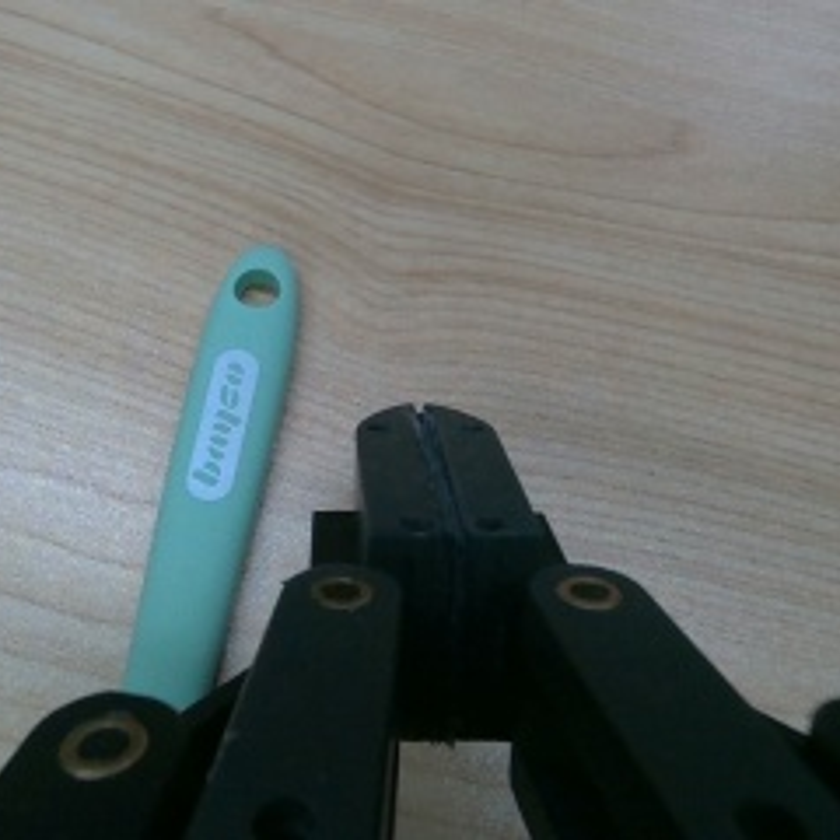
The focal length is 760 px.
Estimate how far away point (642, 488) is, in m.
0.123
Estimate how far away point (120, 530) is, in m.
0.118
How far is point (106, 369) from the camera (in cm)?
12.6
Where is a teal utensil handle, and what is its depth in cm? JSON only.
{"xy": [243, 365], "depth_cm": 12.0}
